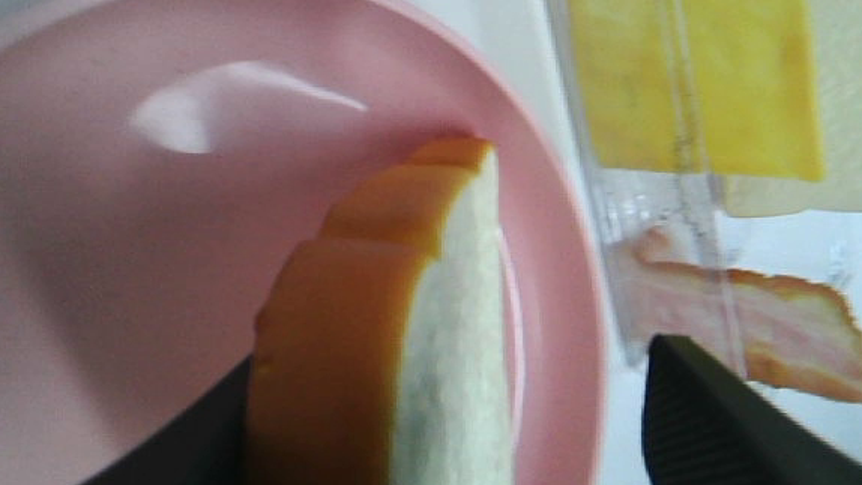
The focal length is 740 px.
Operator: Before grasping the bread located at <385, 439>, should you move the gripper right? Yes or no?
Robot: No
